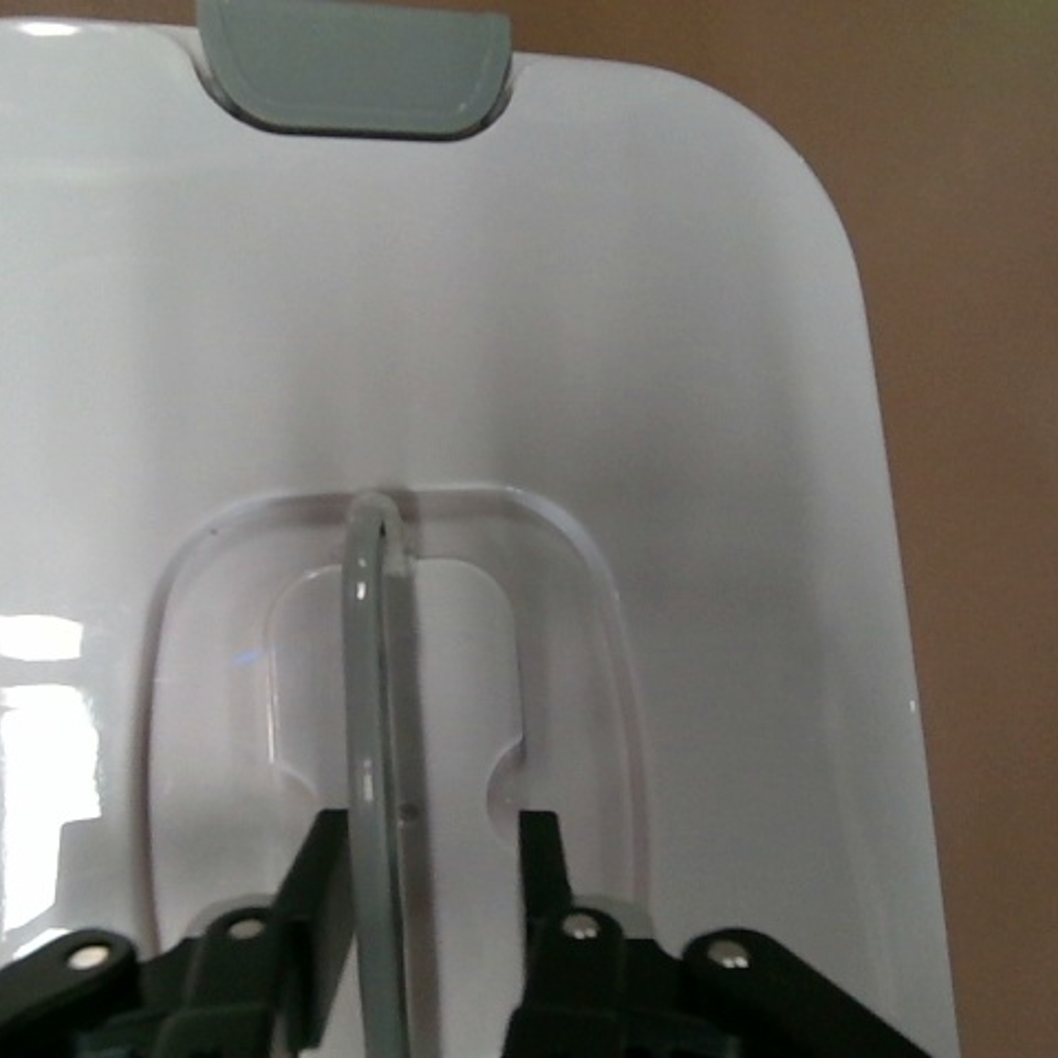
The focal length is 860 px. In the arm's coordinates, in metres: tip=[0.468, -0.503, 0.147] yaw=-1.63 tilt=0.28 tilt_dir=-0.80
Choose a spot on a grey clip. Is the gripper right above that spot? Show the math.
Grey clip: at (325, 67)
Spot straight below the gripper: (419, 836)
Offset right in the picture ≈ -0.020 m
Offset up in the picture ≈ 0.184 m
Picture right, in the arm's axes = (cos(yaw), sin(yaw)) = (cos(-1.63), sin(-1.63)) = (-0.059, -0.998)
Picture up, in the arm's axes = (-sin(yaw), cos(yaw)) = (0.998, -0.059)
Move = offset right · picture right + offset up · picture up = -0.020 · (-0.059, -0.998) + 0.184 · (0.998, -0.059) = (0.185, 0.009) m
New position = tip + move = (0.468, -0.503) + (0.185, 0.009) = (0.653, -0.494) m
Length of the move = √(0.185² + 0.009²) = 0.185 m
Lined up (within 0.02 m)? 0.185 ≥ 0.02, so no
